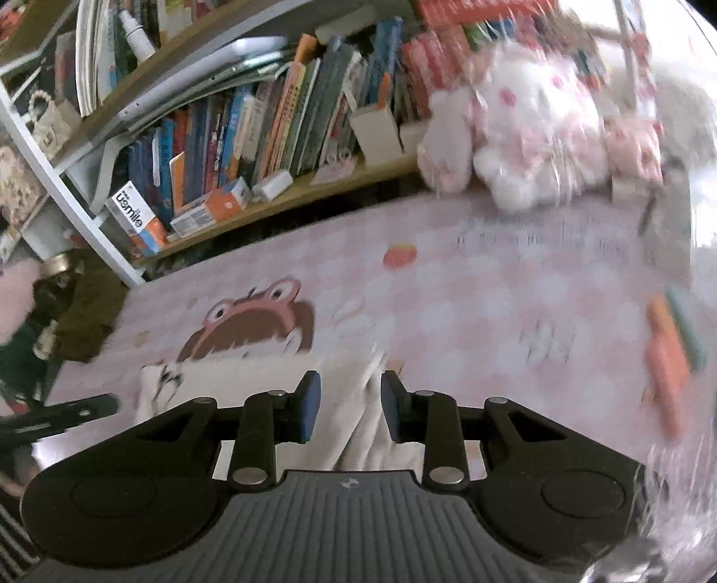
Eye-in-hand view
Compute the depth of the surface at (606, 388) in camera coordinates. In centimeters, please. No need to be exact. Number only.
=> 17
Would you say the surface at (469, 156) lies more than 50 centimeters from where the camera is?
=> no
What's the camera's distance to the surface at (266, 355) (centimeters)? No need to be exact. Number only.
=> 32
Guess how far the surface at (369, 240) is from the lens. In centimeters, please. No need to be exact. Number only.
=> 39
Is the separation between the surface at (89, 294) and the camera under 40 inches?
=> yes
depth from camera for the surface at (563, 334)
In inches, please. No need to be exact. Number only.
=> 8
